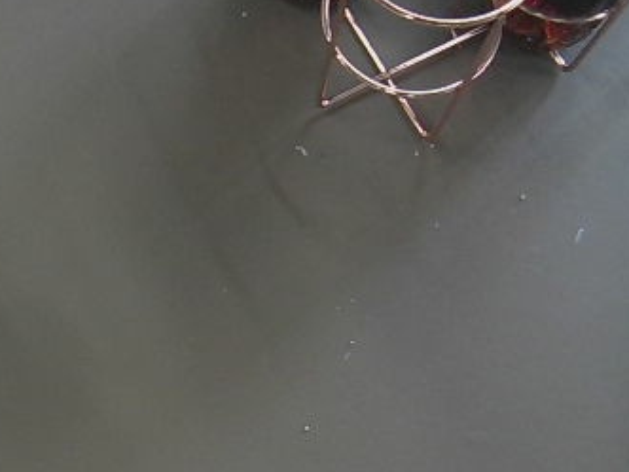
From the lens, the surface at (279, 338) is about 43.6 cm away.
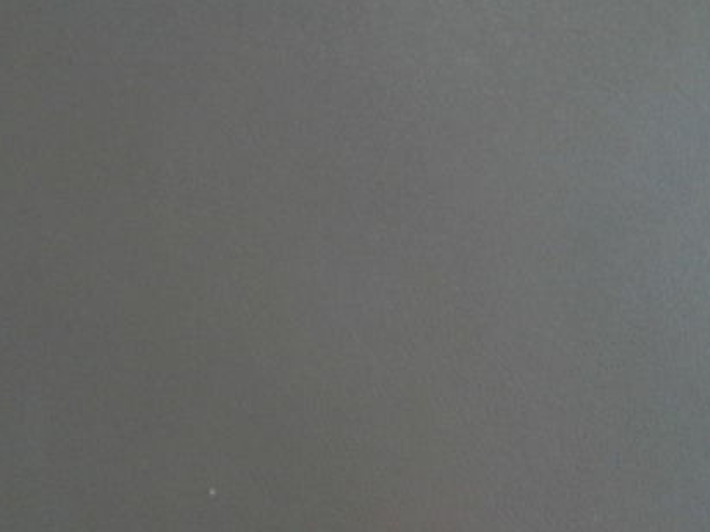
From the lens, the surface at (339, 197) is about 17.7 cm away.
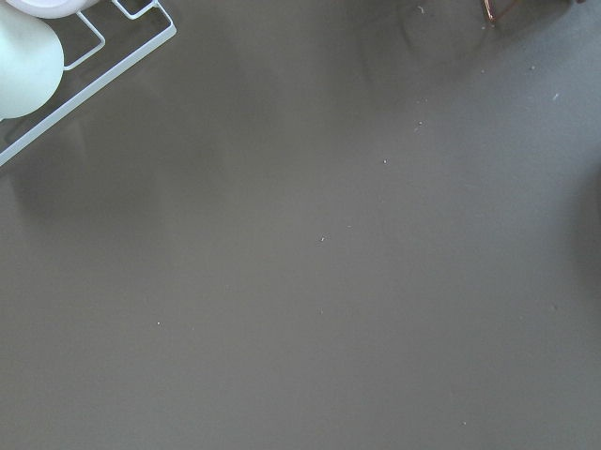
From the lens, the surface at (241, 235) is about 38.7 cm away.
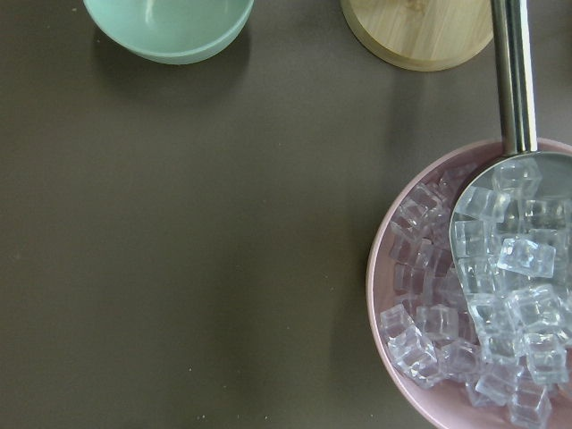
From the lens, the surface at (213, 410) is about 34.2 cm away.
